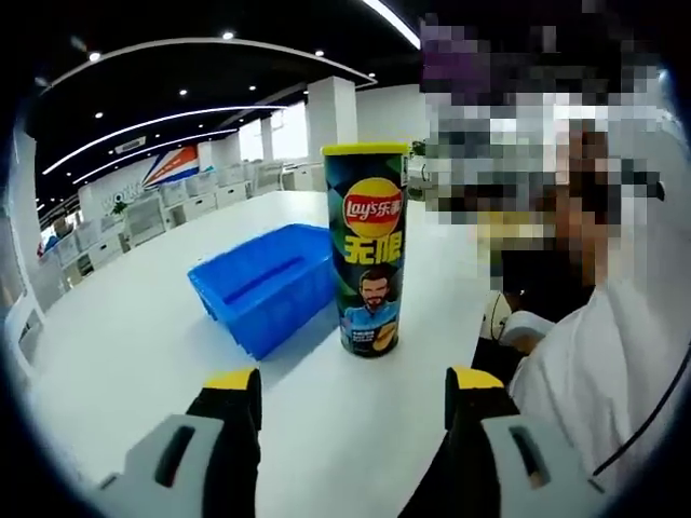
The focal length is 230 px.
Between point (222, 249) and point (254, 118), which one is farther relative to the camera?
point (254, 118)

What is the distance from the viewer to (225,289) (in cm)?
32.1

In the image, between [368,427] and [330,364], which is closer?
[368,427]

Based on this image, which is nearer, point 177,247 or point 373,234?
point 373,234

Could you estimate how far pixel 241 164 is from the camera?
2.243 m

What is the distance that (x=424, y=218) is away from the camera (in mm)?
656

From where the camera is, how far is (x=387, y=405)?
0.181 metres

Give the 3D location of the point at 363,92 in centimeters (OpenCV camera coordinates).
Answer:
(23.9, -389.2, 412.8)

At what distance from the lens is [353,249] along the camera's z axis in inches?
6.80

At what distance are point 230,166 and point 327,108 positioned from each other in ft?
8.304

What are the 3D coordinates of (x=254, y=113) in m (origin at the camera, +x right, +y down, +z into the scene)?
(-2.771, -4.193, 4.959)

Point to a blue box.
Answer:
(265,286)

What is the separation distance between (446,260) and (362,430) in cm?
34.6

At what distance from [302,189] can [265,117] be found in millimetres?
4015

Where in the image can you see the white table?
[130, 324]

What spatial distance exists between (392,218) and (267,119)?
6.587 m

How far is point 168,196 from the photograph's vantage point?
1.633 metres

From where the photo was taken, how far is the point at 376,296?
0.625 feet

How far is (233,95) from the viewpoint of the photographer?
3.396 metres

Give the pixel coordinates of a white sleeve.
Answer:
(605, 367)
